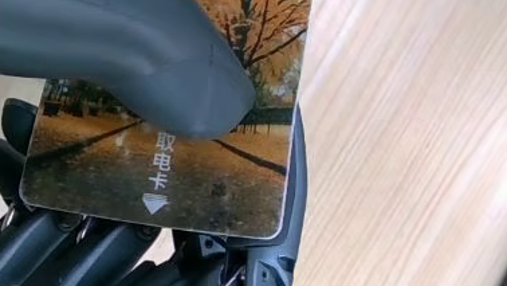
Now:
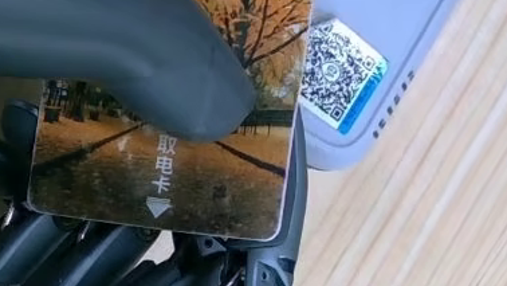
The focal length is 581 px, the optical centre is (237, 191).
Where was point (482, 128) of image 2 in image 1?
[310, 85]
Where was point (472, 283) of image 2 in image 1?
[307, 212]
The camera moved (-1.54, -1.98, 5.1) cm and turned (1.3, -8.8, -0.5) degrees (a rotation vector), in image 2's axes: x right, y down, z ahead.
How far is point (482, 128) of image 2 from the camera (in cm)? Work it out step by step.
Match in image 1: (310, 85)
Lens distortion: small
Without the rotation = (310, 85) rotated by (-1.3, 8.8, 0.5) degrees = (404, 96)
Disparity in x = 404 - 482 = -78 px
Pixels from centre = 404 - 237 = 167 px
Depth = (focal length * move right - pixels from centre * move ahead) / disparity = (581 * (-1.54) - 167 * 5.1) / (-78) = (-894.74 - 851.7) / (-78) = -1746.44 / (-78) = 22.4 cm
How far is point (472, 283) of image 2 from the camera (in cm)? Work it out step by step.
Match in image 1: (307, 212)
Lens distortion: small
Without the rotation = (307, 212) rotated by (-1.3, 8.8, 0.5) degrees = (400, 227)
Disparity in x = 400 - 472 = -72 px
Pixels from centre = 400 - 237 = 163 px
Depth = (focal length * move right - pixels from centre * move ahead) / disparity = (581 * (-1.54) - 163 * 5.1) / (-72) = (-894.74 - 831.3) / (-72) = -1726.04 / (-72) = 24.0 cm
